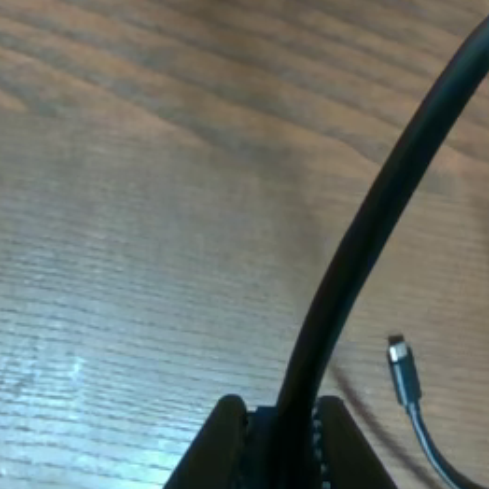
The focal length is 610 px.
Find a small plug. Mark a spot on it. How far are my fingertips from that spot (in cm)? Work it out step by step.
Where the fingertips would meet: pixel (276, 430), depth ≈ 9.5 cm
Small plug: pixel (404, 374), depth ≈ 27.5 cm
Forward = object depth − fingertip depth = 27.5 − 9.5 = 18.0 cm
Right of the fingertips ≈ 5.6 cm
Down from the fingertips ≈ 3.8 cm
Straight-line distance = √(forward² + right² + down²) = √(18.0² + 5.6² + 3.8²) = 19.2 cm
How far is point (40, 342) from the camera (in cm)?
24.5
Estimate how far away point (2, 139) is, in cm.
23.7
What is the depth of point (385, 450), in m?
0.28
